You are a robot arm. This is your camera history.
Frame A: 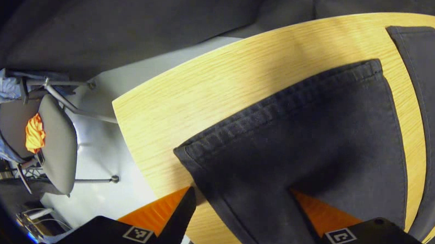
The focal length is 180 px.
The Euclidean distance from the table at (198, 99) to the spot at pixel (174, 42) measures 695 mm.
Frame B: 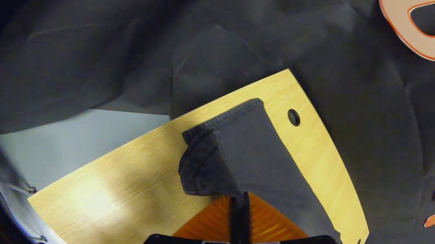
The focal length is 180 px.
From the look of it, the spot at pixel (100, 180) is 193 mm from the camera.
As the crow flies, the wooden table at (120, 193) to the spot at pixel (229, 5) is 613 mm.
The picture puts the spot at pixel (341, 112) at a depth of 454 mm.
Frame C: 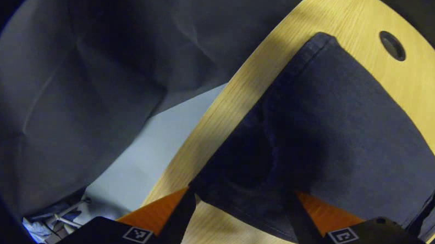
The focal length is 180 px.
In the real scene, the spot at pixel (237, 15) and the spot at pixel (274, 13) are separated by 89 mm, point to point.
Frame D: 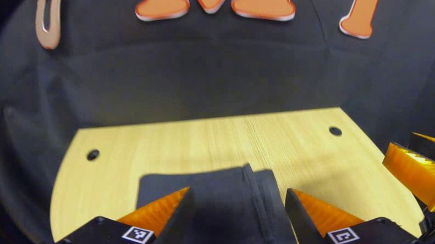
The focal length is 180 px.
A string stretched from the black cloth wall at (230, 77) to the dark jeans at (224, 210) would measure 387 mm.
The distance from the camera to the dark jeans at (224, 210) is 327 mm.
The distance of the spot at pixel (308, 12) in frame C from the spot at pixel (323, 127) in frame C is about 133 mm.
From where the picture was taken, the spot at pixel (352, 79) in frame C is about 119 mm away.
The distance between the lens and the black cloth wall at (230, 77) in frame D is 487 mm.
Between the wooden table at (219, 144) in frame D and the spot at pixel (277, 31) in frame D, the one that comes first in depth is the spot at pixel (277, 31) in frame D.
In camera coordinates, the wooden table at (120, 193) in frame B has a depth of 200 mm.
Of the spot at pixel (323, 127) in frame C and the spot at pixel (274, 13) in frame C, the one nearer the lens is the spot at pixel (323, 127) in frame C.
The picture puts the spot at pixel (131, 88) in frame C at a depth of 537 mm.
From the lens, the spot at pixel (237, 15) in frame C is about 347 mm away.
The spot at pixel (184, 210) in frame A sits 117 mm from the camera.
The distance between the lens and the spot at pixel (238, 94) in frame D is 533 mm.
